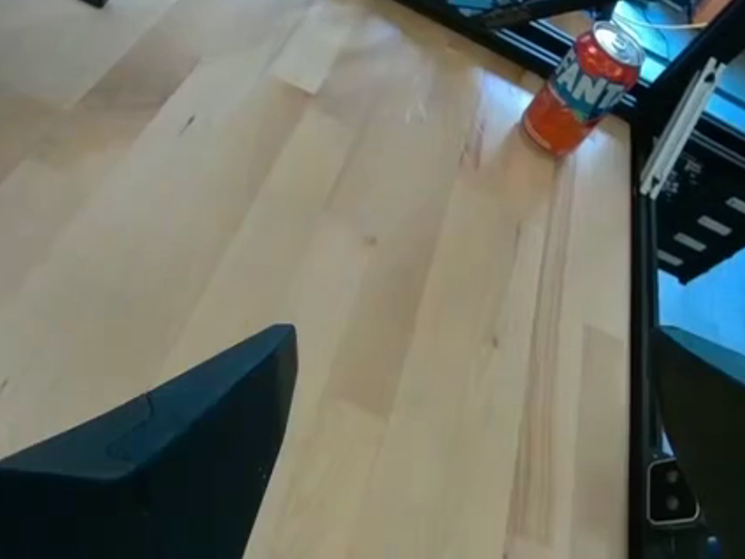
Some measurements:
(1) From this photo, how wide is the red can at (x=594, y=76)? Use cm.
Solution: 6 cm.
